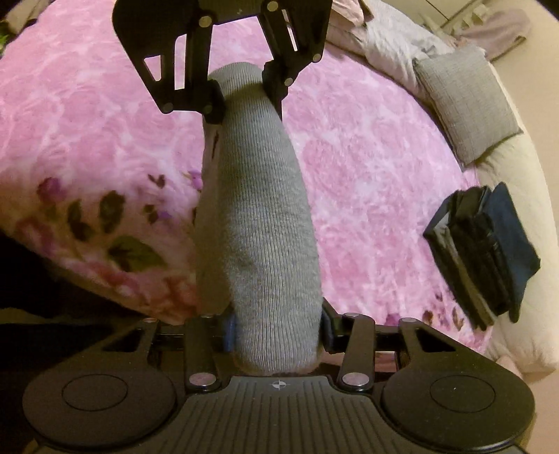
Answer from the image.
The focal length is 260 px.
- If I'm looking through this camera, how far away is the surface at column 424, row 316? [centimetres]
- 46.7 centimetres
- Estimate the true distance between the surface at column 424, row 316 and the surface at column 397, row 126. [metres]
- 0.520 metres
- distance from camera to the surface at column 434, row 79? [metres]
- 0.629 metres
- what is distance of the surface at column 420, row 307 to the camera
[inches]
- 18.5 inches
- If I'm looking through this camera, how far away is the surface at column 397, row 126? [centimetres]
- 63.5 centimetres
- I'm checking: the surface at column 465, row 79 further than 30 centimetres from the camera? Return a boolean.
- true
